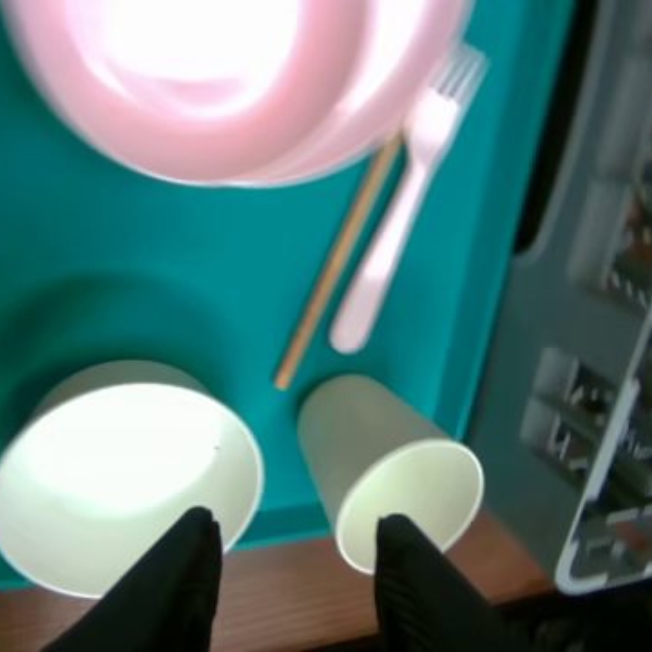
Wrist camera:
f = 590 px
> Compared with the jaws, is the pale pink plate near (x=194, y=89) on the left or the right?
left
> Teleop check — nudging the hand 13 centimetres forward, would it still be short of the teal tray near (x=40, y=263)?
yes
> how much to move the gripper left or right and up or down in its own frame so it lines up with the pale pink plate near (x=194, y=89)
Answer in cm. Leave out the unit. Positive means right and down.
[-4.2, -5.4]
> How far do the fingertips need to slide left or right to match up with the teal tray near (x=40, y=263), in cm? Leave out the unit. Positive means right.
-11.1
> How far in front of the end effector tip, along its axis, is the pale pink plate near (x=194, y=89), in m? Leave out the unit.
0.186
